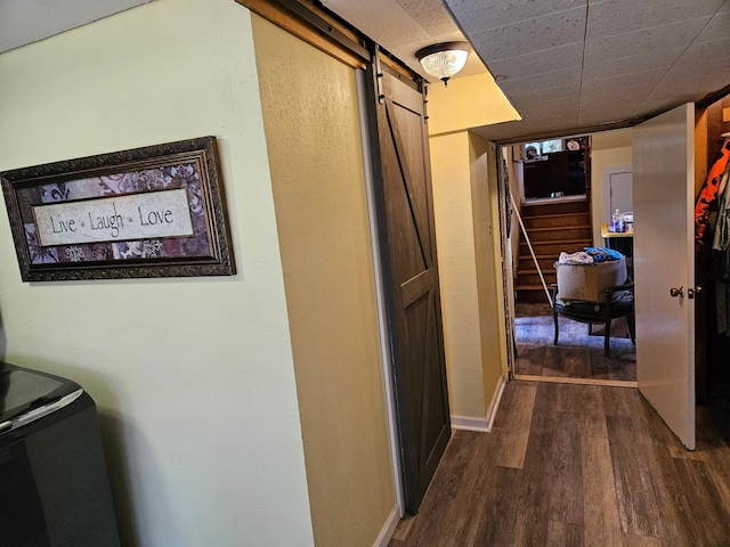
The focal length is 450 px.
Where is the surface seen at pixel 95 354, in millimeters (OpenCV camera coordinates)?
(-1025, 310, 1715)

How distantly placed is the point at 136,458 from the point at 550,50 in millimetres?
2076

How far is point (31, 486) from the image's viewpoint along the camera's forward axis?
1307 mm

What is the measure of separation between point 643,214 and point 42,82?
320 centimetres

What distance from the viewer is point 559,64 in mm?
1637

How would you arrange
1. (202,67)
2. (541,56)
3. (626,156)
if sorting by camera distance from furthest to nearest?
1. (626,156)
2. (541,56)
3. (202,67)

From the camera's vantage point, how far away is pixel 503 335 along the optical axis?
140 inches

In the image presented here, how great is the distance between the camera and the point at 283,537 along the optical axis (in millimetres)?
1469

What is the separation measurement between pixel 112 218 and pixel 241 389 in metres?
0.71

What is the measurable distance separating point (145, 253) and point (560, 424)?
262cm

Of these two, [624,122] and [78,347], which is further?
[624,122]

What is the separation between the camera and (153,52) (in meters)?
1.36

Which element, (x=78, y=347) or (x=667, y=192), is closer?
(x=78, y=347)

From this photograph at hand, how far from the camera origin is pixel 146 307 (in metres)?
1.55

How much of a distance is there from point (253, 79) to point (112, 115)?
0.56 m

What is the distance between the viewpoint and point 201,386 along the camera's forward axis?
1.51 metres

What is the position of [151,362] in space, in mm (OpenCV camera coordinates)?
(-755, 316, 1595)

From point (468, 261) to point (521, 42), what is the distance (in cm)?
153

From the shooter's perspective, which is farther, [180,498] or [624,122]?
[624,122]

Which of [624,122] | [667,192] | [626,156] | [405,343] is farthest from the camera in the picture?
[626,156]

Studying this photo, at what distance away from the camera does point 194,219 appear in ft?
4.45

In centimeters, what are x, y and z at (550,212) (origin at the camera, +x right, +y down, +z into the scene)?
(278, -92, 677)

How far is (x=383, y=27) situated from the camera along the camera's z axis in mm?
1739
